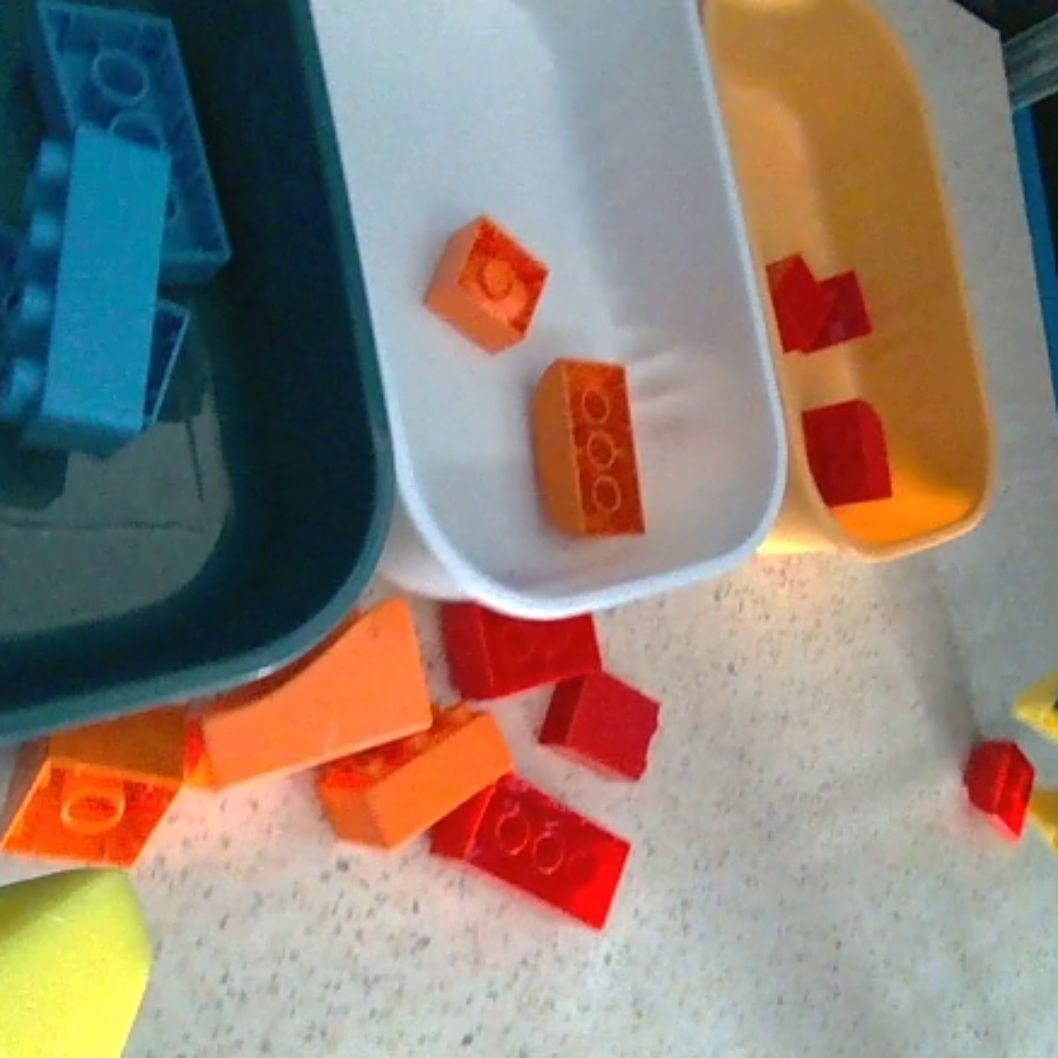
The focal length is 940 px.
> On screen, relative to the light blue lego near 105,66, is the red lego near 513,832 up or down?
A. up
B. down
B. down
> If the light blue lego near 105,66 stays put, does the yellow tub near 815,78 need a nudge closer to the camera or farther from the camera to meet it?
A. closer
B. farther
A. closer
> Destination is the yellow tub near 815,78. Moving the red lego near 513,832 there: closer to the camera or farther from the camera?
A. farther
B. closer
A. farther
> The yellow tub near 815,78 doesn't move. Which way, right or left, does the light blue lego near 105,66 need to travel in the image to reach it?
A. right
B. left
A. right
